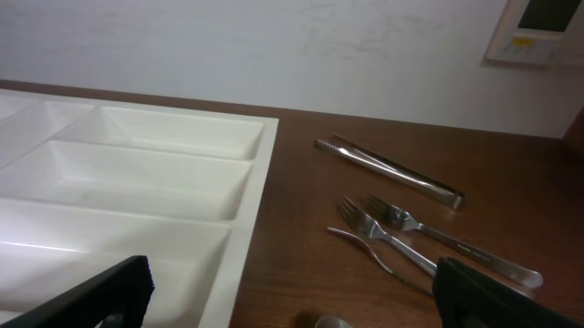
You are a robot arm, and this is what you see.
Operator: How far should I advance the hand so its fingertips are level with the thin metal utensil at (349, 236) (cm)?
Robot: about 18.9 cm
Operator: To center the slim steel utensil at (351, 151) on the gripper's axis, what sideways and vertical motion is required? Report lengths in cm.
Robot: 9.6 cm right, 10.8 cm down
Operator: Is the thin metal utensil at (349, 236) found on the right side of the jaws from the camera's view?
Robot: yep
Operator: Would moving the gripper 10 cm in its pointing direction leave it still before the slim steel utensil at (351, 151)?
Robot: yep
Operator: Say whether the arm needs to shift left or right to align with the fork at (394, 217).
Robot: right
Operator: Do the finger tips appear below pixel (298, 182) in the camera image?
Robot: yep
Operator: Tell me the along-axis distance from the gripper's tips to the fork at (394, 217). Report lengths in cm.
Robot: about 21.6 cm
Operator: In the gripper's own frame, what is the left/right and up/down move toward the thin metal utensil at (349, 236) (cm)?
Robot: 6.5 cm right, 13.6 cm down
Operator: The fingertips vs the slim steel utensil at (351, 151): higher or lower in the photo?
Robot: lower
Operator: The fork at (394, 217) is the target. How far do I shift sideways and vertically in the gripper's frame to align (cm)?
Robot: 12.1 cm right, 12.9 cm down
